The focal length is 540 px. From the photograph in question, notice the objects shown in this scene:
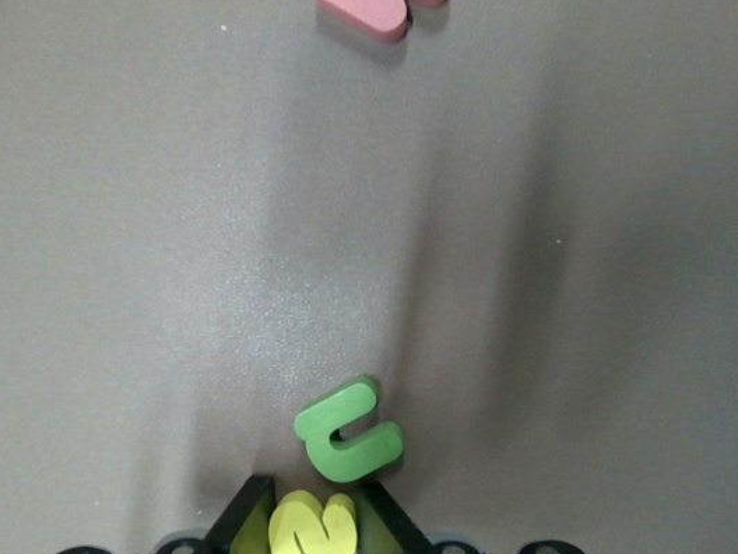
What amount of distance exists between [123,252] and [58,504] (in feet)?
0.26

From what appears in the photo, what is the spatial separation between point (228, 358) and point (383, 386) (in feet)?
0.14

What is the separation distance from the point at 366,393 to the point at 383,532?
0.03 m

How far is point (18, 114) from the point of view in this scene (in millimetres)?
152

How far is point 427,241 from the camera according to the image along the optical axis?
5.79 inches

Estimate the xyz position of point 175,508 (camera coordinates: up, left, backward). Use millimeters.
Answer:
(-67, 56, -152)

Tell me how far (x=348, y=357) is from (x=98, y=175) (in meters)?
0.09

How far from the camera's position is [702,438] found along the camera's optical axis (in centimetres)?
14.5

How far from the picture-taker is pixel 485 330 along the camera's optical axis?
5.78 inches

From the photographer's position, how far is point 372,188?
147mm

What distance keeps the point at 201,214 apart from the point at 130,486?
0.08m

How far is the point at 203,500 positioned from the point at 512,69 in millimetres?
146

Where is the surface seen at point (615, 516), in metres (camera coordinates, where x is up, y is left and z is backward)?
(-0.065, -0.067, -0.146)

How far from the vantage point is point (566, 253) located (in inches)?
5.73

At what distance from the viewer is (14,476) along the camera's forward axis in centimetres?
15.4

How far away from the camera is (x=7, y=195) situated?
152 mm

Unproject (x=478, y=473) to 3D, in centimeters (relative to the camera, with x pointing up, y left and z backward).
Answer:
(-5.4, -3.0, -14.8)

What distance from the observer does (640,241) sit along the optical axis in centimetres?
14.4
